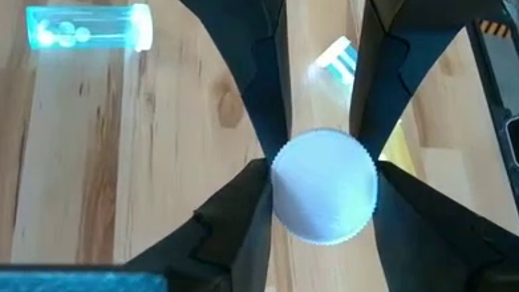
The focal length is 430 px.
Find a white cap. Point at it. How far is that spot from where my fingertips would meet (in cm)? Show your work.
Where the fingertips would meet: pixel (329, 182), depth ≈ 11.0 cm
White cap: pixel (323, 165), depth ≈ 10.1 cm
Forward = object depth - fingertip depth = 10.1 - 11.0 = -0.9 cm
Right of the fingertips ≈ -0.2 cm
Down from the fingertips ≈ -0.5 cm
Distance = √(forward² + right² + down²) = √((-0.9)² + (-0.2)² + (-0.5)²) = 1.0 cm
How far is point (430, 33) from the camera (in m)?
0.107
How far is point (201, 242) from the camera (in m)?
0.064
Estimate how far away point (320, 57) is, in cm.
31.8
